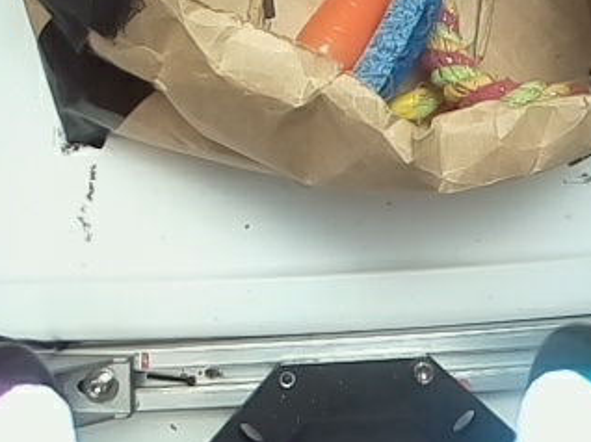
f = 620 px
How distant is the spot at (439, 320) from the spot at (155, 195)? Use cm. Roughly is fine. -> Estimated: 15 cm.
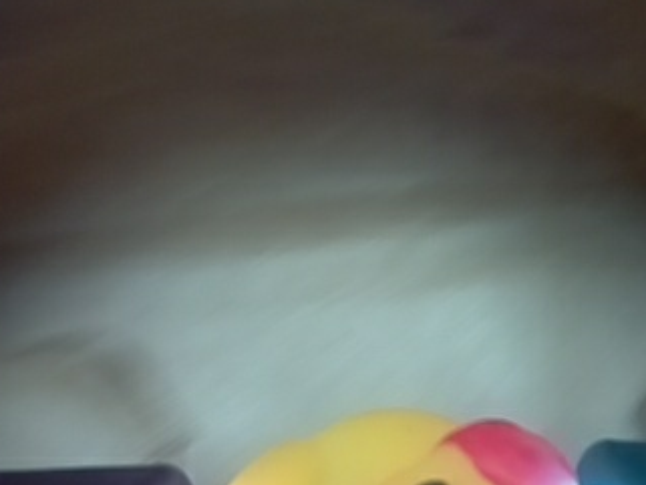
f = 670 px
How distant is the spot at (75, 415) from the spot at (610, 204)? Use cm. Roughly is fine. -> Estimated: 13 cm.
